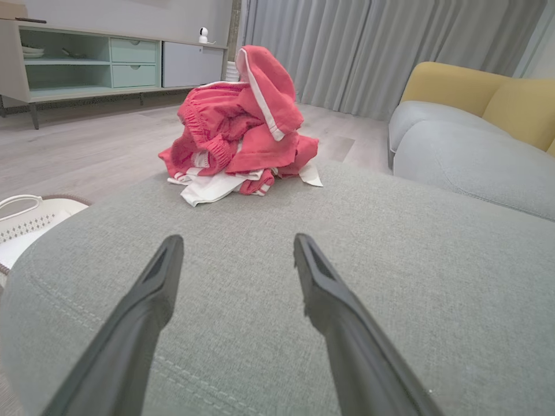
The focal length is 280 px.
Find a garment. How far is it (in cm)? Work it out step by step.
Position in the image: (240, 140)
Opposite edges: (184, 184), (294, 90)
Apparent span = sqrt((294 - 184)^2 + (184 - 90)^2) = 145 px
Real span ≈ 17.7 cm
Distance from the camera = focal length * real span / apparent span = 280 * 17.7 / 145 = 34.2 cm
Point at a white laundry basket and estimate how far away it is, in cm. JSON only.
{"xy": [2, 236], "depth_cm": 63.1}
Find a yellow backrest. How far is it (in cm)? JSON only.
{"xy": [531, 106], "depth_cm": 149.8}
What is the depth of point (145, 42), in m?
1.892
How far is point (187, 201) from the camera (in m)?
0.307
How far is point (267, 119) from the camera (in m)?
0.314
